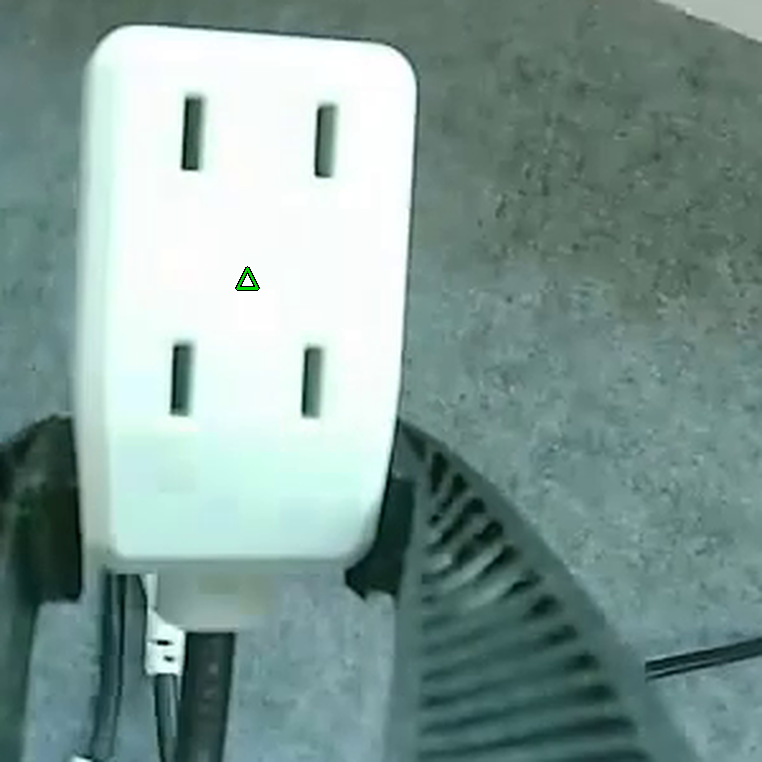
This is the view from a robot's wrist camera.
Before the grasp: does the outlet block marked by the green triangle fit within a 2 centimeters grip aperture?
nope
